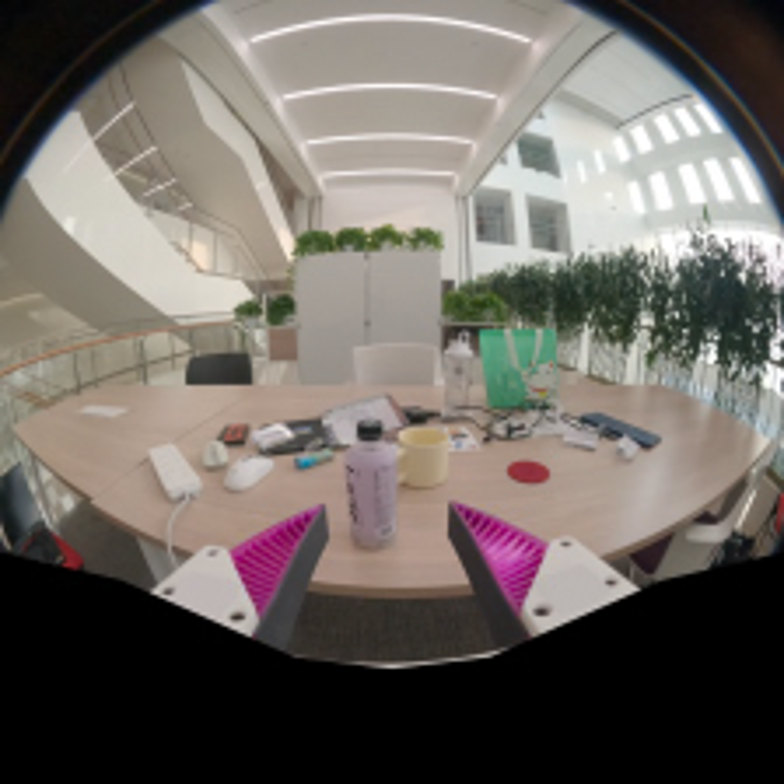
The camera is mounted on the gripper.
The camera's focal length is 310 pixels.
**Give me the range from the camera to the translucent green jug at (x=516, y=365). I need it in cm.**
91.9 cm

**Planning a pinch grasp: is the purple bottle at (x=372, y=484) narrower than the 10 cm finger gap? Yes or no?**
Yes

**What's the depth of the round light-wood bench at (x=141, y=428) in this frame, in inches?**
29.1 in

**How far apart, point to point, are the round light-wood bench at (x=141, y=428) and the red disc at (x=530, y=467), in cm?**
112.5 cm

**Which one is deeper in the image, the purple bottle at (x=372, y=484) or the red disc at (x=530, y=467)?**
The red disc

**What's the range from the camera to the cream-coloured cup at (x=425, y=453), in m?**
0.513 m

